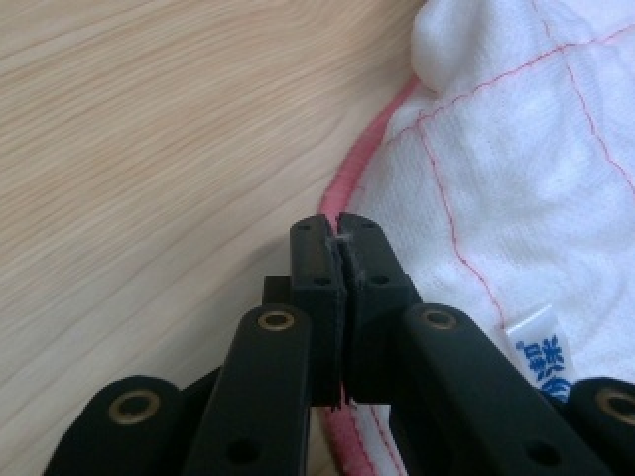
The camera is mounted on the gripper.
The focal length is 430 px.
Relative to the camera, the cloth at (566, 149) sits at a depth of 12.8 centimeters.
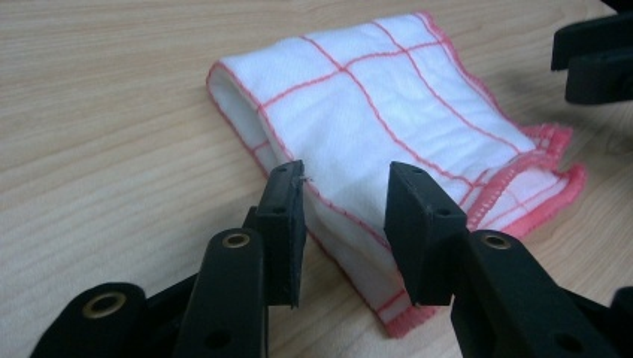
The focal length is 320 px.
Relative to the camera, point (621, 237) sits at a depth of 16.4 centimeters.
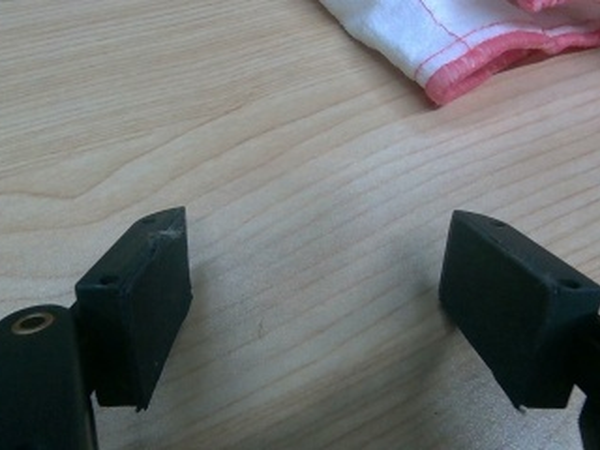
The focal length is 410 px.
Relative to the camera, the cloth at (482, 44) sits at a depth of 12.7 centimeters.
